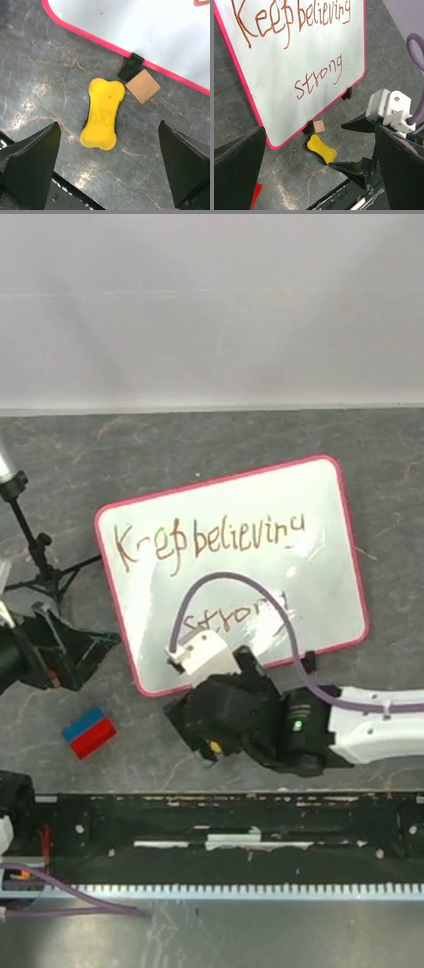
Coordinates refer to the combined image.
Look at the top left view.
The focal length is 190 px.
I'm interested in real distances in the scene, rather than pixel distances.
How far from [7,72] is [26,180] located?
5.97 inches

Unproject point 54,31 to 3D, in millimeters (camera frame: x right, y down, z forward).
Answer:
(-54, -78, 201)

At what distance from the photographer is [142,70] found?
18.4 cm

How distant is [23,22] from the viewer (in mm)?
200

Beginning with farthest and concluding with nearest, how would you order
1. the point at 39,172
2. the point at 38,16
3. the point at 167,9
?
the point at 38,16 → the point at 167,9 → the point at 39,172

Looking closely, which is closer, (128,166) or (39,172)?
(39,172)

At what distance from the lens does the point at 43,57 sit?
0.204 metres

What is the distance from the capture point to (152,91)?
0.183 metres

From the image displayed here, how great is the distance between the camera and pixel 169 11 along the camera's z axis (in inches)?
5.67

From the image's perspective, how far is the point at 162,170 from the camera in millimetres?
217

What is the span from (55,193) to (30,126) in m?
0.082

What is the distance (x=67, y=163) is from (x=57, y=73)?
101mm

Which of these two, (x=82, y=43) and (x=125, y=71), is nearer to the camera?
(x=125, y=71)

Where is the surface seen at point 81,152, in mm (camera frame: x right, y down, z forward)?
(-26, 54, 214)

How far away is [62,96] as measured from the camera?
0.208 meters

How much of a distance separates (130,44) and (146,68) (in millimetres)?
44

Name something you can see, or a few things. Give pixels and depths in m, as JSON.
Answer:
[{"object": "small brown square", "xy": [141, 86], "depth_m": 0.182}]

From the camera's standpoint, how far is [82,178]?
21.7 cm
